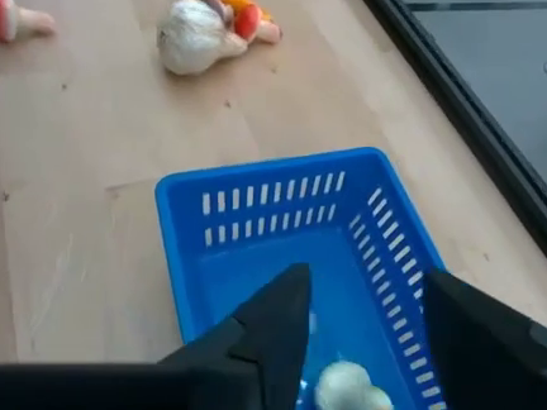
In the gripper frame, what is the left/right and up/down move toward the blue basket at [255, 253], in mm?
53 left, then 47 down
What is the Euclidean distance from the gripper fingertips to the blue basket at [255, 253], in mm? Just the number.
128
